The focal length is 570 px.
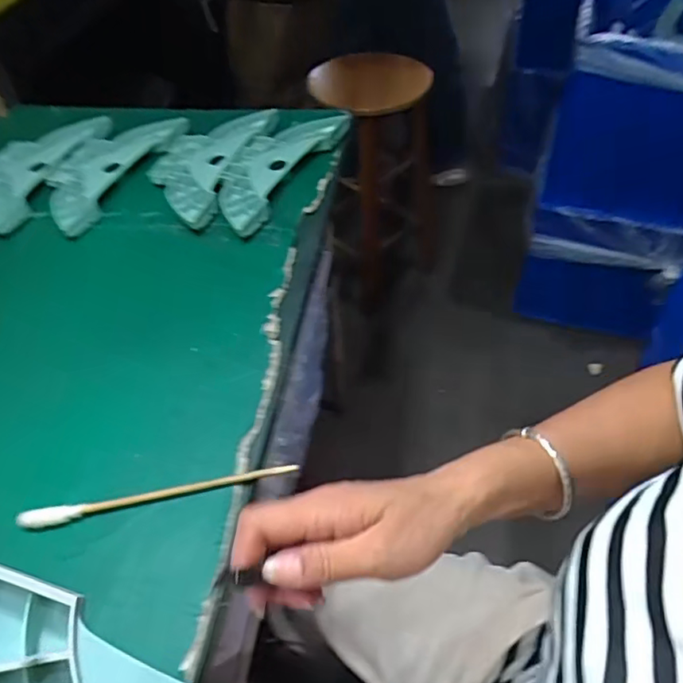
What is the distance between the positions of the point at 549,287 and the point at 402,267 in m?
0.40

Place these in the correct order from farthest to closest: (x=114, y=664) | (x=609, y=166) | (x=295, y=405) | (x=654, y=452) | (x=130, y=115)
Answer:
(x=609, y=166), (x=130, y=115), (x=295, y=405), (x=654, y=452), (x=114, y=664)

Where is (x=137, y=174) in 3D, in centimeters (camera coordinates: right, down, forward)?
(-26.1, -21.4, 72.2)

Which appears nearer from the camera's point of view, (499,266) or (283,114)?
(283,114)

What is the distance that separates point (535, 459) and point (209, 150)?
0.56m

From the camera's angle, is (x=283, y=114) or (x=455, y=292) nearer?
(x=283, y=114)

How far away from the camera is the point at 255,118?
75.6 cm

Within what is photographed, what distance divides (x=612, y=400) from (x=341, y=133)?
1.664 ft

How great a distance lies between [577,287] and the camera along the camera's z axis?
4.442 ft

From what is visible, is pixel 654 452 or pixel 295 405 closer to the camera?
pixel 654 452

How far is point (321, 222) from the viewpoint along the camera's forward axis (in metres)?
0.69

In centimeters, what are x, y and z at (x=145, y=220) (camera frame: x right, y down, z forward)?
(-23.8, -14.7, 68.7)

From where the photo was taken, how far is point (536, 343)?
150.1 cm

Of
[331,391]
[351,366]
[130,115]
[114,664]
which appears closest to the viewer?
[114,664]

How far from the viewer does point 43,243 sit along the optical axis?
0.65 metres

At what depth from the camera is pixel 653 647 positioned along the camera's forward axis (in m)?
0.23

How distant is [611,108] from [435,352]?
0.78 m

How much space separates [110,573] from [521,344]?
50.44 inches

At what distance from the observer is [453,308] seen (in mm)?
1495

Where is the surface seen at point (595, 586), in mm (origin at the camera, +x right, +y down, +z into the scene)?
(119, 115, 269)

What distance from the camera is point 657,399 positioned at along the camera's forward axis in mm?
386

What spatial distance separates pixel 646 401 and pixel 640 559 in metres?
0.17

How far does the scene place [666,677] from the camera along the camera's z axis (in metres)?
0.22
